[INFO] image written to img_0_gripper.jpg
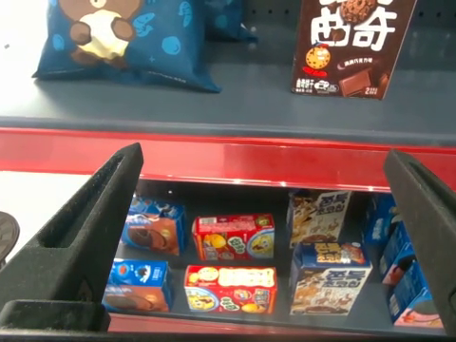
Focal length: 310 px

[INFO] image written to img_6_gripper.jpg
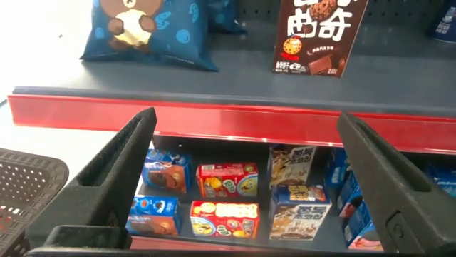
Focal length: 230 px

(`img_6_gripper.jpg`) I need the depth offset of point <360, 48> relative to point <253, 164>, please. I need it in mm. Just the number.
-202
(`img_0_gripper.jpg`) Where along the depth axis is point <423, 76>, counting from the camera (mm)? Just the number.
337
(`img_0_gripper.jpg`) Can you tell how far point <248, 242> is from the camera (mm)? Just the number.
577
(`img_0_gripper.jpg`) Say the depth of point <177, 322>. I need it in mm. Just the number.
507
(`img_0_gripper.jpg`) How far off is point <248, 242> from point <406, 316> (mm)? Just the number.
284
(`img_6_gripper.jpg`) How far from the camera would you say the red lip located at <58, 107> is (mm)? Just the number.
280
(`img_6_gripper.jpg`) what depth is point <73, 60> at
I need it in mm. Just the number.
328
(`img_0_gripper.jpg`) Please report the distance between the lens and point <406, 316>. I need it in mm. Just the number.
492
